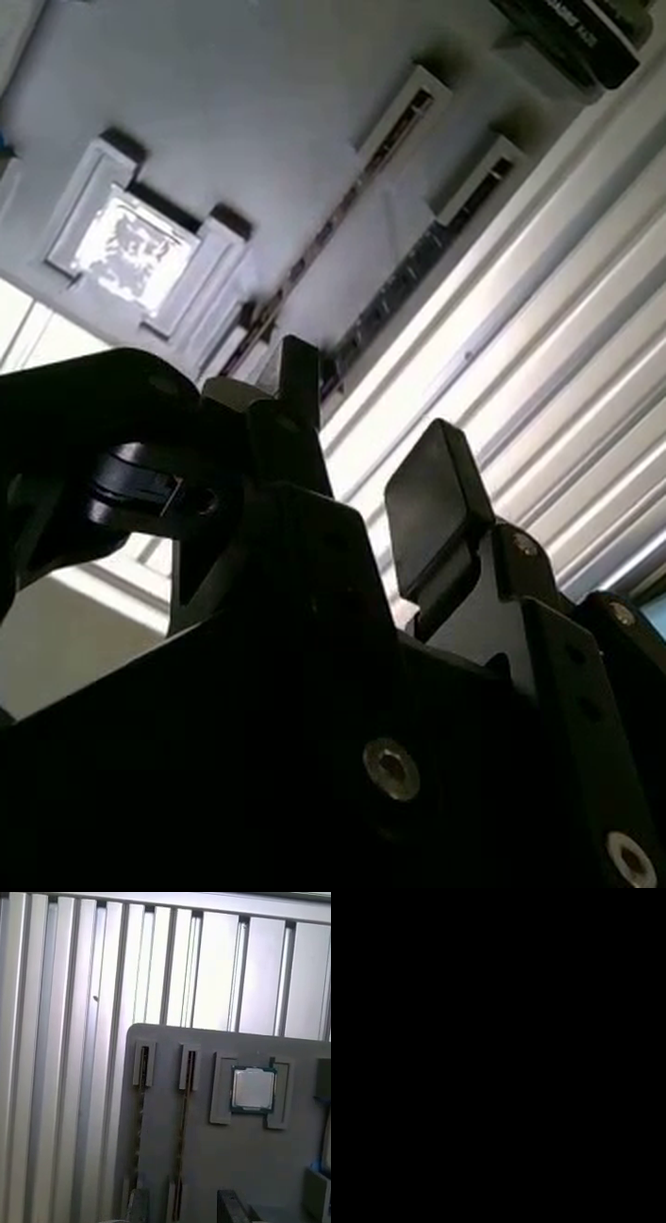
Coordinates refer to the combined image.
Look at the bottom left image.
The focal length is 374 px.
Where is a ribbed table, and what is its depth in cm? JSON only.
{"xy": [43, 1043], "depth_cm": 30.5}
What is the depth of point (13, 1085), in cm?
30.6
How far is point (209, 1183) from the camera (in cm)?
30.9
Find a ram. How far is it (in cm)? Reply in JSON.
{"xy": [181, 1128], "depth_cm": 30.2}
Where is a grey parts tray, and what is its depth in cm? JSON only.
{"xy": [250, 1176], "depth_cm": 30.9}
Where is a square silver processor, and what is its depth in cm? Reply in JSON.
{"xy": [255, 1089], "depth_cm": 29.4}
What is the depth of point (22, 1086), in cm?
30.6
